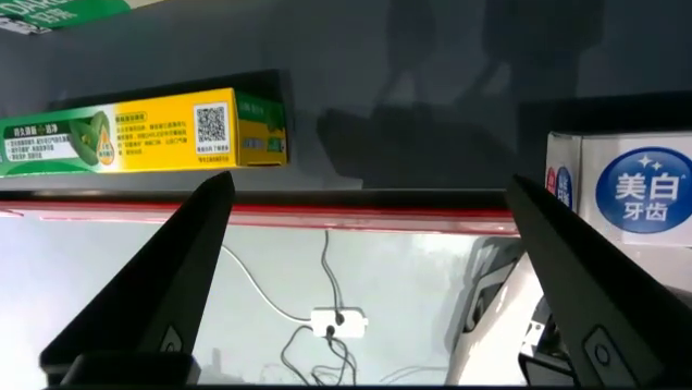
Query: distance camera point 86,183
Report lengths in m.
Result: 0.253m
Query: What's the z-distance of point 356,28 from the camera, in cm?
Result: 17.5cm
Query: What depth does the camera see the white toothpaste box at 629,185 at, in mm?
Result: 114mm
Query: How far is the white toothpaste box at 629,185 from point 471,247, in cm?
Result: 93.4cm
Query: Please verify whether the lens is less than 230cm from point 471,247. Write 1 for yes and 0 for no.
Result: 1
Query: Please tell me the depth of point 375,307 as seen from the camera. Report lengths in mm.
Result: 1144mm
